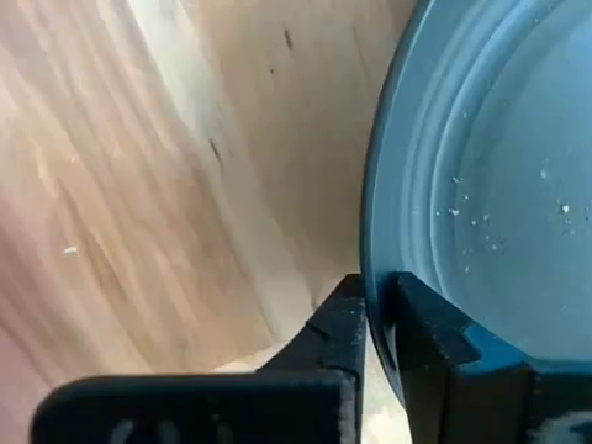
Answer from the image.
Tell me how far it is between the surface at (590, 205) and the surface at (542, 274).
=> 2.6 cm
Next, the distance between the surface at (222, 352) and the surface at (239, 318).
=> 1.3 cm
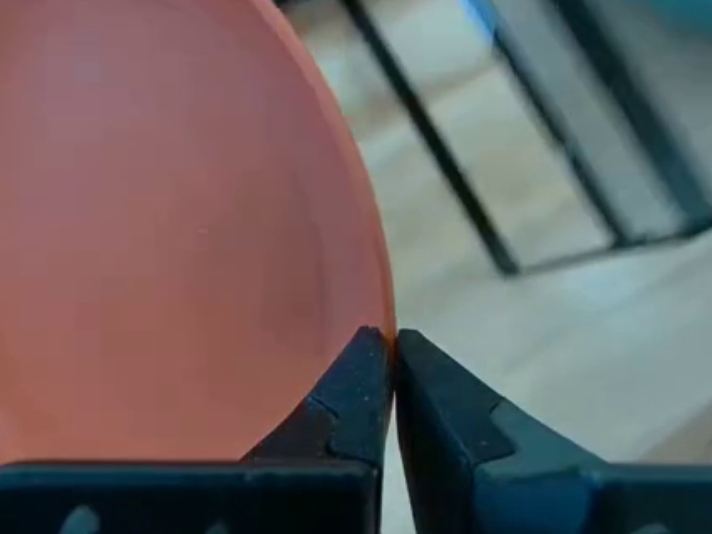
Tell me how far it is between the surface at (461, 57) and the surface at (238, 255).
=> 25.2 cm
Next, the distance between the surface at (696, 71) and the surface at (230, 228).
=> 15.2 cm
